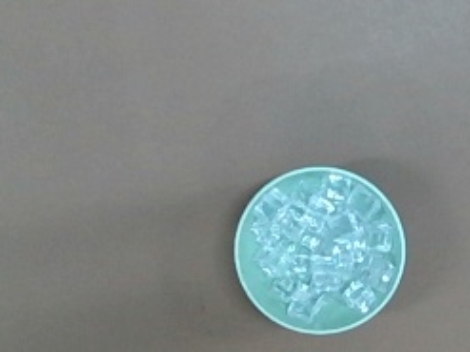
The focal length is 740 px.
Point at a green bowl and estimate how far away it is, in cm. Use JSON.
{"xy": [257, 284], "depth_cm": 59.1}
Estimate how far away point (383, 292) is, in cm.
58.6
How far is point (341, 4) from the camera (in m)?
0.61
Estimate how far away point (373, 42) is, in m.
0.61
